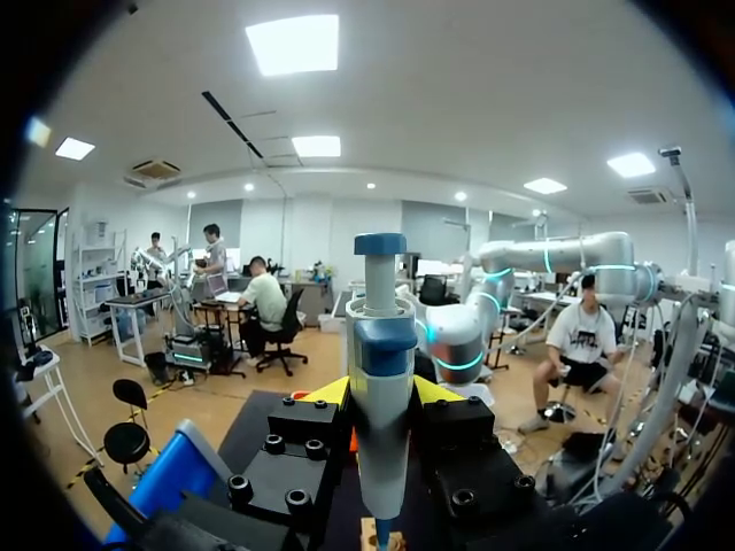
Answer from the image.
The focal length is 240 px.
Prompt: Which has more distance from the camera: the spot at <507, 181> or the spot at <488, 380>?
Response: the spot at <507, 181>

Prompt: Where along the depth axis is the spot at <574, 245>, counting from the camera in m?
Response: around 0.48 meters

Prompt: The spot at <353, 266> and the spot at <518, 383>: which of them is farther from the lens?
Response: the spot at <353, 266>

